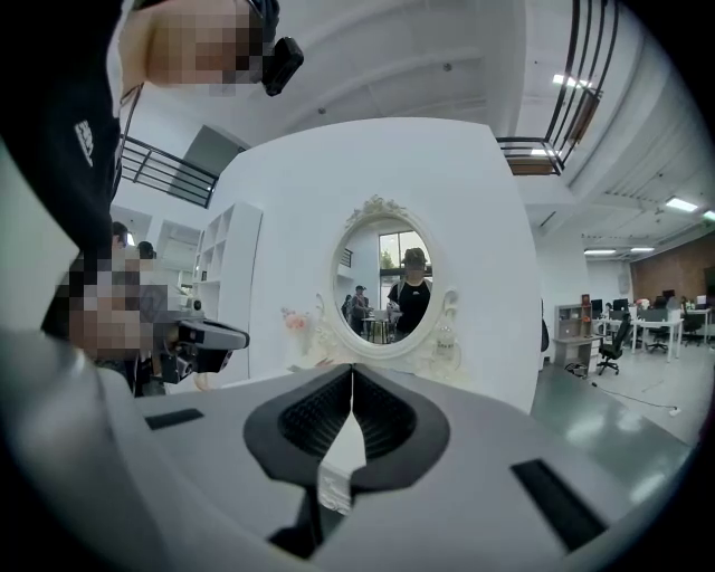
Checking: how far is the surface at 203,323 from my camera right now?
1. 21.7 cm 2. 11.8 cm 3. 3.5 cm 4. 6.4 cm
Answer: 1
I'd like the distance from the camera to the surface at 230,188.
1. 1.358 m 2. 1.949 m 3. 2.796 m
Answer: 2
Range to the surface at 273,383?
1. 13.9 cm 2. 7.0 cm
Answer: 2
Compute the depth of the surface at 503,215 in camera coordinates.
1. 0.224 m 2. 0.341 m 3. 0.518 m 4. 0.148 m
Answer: 3
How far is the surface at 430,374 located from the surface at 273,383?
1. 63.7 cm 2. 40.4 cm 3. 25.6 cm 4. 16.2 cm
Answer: 1
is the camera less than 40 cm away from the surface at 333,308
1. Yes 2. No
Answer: 2
